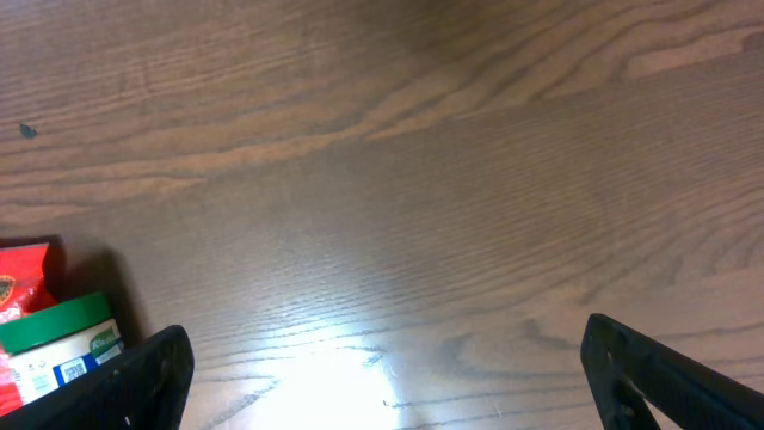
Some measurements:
Suppose the picture were reflected as in a mirror. Where would the red snack packet at column 25, row 296 sit relative to the gripper, right or left?
Right
With y measured upward from the image's bottom edge, is the y of the red snack packet at column 25, row 296 greater than the y of the barcode at column 73, row 366?
Yes
